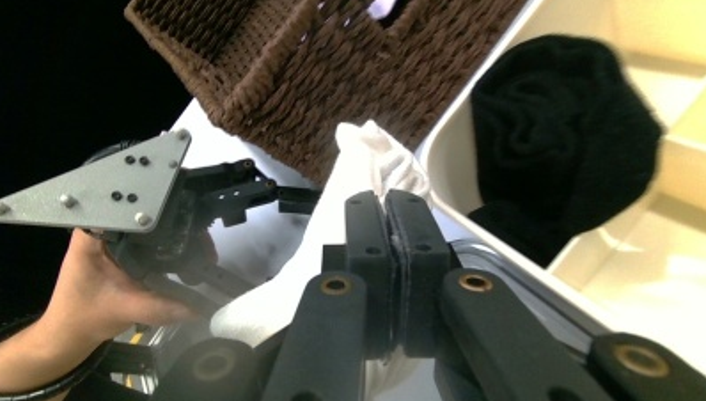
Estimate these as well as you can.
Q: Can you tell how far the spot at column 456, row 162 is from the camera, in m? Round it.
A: 0.17 metres
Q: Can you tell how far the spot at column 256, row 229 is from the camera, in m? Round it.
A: 0.32 metres
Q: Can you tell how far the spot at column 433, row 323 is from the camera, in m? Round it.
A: 0.08 metres
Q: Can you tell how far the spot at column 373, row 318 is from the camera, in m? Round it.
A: 0.08 metres
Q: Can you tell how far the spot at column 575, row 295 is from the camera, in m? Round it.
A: 0.11 metres
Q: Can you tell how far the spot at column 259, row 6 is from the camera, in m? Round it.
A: 0.50 metres
